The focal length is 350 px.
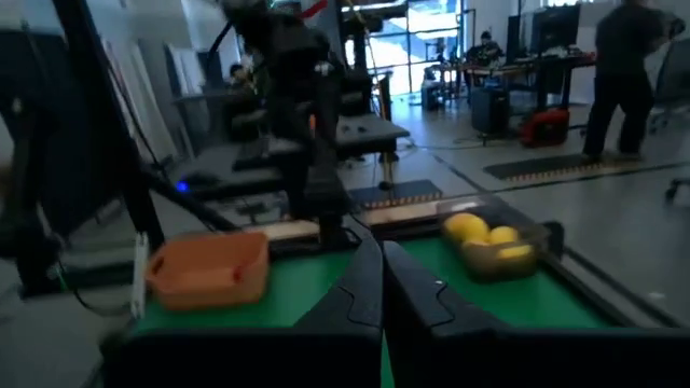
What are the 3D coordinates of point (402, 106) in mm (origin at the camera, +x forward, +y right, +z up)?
(5562, 869, 1430)

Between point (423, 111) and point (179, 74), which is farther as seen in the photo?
point (423, 111)

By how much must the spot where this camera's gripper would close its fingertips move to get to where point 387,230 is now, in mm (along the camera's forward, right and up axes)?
(680, 79, -58)

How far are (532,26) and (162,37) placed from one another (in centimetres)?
460.3

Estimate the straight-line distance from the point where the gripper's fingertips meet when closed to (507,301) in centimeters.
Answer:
53.2

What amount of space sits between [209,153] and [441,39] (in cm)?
479.9

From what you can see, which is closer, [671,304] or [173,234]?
[173,234]

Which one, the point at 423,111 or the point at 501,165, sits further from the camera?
the point at 423,111

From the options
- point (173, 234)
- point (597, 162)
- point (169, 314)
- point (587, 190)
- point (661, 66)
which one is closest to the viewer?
point (169, 314)

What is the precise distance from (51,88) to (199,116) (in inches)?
68.69

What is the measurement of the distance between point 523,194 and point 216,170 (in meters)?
2.721

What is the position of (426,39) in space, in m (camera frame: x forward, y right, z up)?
(5.210, 1.172, 2.344)

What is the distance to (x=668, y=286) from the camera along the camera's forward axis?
179.2 cm

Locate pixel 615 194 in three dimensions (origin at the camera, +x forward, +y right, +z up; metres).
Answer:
(2.852, 2.197, 0.013)

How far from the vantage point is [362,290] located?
0.073 m

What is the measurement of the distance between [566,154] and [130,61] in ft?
16.834

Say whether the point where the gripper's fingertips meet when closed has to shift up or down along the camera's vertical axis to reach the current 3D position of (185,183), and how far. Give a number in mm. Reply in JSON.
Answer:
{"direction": "up", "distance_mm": 57}

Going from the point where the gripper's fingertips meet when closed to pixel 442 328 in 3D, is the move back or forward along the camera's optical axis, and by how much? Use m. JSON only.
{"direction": "back", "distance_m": 0.051}

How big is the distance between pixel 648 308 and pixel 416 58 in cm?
448.9

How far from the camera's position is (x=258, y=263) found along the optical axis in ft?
1.969

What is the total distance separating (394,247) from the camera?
10.0 cm

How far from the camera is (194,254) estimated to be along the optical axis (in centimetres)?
68.6

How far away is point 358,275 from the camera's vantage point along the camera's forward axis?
0.080 meters

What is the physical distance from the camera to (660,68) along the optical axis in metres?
4.160

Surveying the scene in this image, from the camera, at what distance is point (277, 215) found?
100.5cm

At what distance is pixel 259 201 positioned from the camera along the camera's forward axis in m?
1.101

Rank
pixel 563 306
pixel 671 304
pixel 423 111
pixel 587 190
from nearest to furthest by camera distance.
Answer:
pixel 563 306
pixel 671 304
pixel 587 190
pixel 423 111
